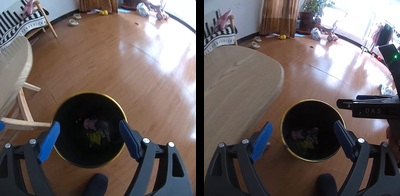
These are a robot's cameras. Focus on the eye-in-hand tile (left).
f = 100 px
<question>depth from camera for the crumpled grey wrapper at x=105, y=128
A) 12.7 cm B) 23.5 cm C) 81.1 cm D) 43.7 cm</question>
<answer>D)</answer>
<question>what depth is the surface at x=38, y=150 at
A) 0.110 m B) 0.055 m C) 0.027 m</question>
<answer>B)</answer>
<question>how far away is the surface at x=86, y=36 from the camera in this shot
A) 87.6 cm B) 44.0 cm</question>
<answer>A)</answer>
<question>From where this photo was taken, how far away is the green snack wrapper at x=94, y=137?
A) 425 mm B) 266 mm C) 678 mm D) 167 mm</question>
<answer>A)</answer>
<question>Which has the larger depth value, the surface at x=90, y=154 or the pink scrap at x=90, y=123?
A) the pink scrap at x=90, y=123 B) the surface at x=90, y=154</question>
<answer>A)</answer>
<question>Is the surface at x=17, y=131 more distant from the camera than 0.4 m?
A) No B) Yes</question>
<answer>B)</answer>
